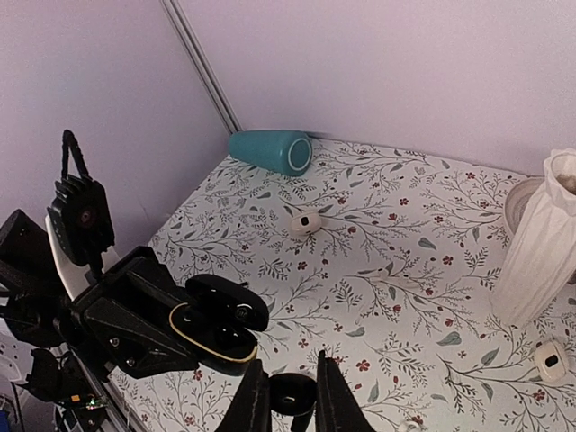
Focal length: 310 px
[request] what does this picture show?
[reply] it shows black gripper parts over a floral-covered table with a teal cylinder, a white vase-like object and some small pale items on it.
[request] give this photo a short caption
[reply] black gripper over a floral tabletop.
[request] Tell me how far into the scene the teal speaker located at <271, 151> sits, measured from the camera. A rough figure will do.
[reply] 62 cm
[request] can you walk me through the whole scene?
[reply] a table against a pale wall is covered with a white cloth printed with leafy branches and small red flowers. a teal cylinder lies on its side near the back, a white ridged vase-like object stands on the right, and a few small pale objects are scattered around. black robotic-looking parts reach in from the left and the bottom edge.
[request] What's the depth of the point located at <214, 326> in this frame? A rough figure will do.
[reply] 15 cm
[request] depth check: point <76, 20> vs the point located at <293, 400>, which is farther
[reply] point <76, 20>
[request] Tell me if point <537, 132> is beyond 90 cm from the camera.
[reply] no
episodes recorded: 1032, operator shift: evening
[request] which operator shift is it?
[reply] it's the evening shift.
